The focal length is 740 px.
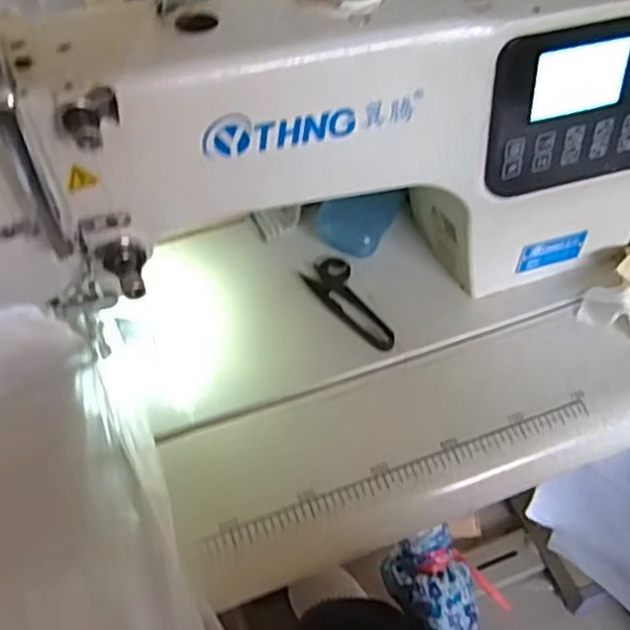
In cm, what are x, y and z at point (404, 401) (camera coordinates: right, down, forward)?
(6.3, 6.1, 50.9)

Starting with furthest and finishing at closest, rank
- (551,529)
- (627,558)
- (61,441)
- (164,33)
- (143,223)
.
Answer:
(551,529), (627,558), (61,441), (143,223), (164,33)

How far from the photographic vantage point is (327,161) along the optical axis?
0.428 metres

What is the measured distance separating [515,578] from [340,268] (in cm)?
82.2

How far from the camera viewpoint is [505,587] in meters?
1.183

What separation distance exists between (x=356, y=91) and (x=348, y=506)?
0.249 meters

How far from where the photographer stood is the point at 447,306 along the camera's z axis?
1.867 feet

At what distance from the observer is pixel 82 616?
0.415 m

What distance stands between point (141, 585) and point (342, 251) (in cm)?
29.1

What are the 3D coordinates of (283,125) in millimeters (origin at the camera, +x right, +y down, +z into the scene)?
(-16, -100, 402)

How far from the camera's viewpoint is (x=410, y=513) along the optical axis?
0.468 meters

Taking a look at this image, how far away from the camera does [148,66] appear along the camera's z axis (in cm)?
36.1

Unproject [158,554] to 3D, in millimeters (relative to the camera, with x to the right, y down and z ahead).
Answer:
(-93, 143, 440)

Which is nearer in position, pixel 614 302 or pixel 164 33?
pixel 164 33

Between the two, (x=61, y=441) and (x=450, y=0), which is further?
(x=61, y=441)

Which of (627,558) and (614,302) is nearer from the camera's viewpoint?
(614,302)

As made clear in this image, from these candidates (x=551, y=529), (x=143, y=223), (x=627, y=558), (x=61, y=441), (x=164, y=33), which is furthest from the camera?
(x=551, y=529)

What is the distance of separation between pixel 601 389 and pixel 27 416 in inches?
15.77

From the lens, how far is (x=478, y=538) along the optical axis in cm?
120.3

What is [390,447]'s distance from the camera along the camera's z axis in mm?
490

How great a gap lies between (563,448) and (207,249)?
31.4 centimetres

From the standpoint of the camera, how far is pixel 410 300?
568 mm

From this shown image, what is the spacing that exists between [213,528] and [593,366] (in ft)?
0.959
